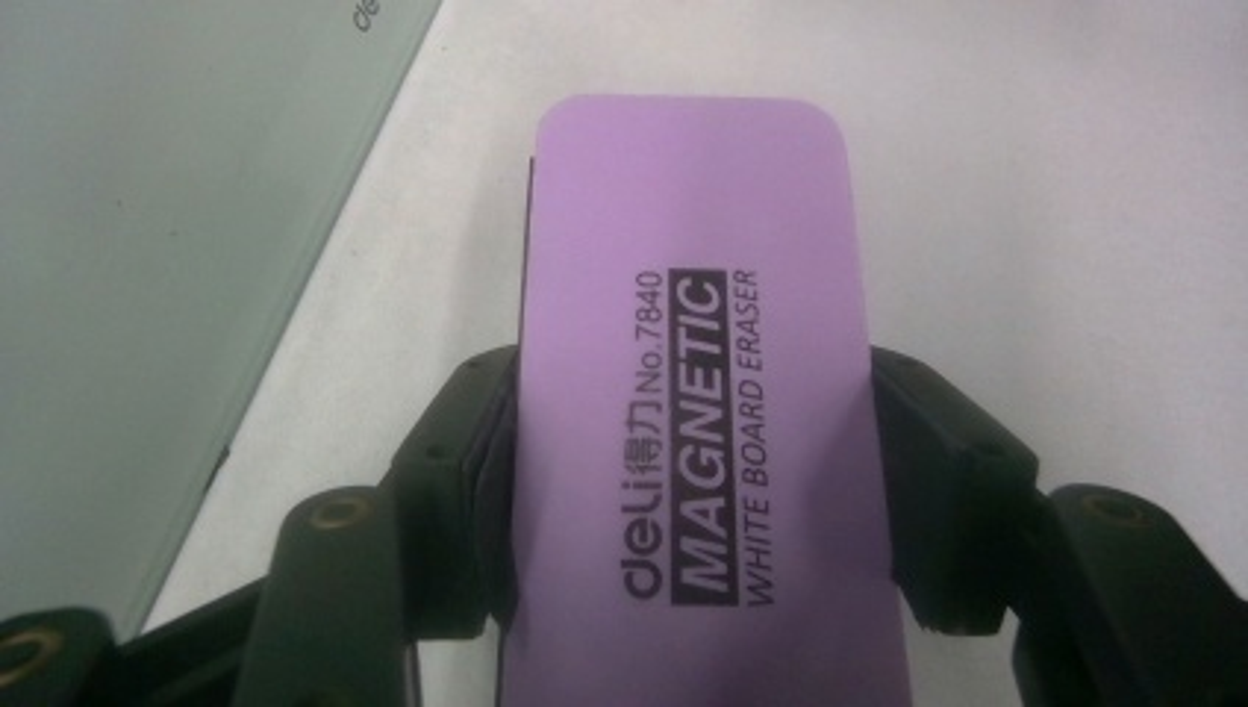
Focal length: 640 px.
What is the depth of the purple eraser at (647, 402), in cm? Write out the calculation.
True size ≈ 4.4 cm
Endpoints: (519, 402), (869, 402)
Apparent size = 869 − 519 = 350 px
Distance from the camera = focal length × true size ÷ apparent size = 640 × 4.4 ÷ 350 = 8.0 cm
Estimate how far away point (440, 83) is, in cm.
14.2
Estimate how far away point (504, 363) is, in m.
0.085
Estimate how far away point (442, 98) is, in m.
0.140
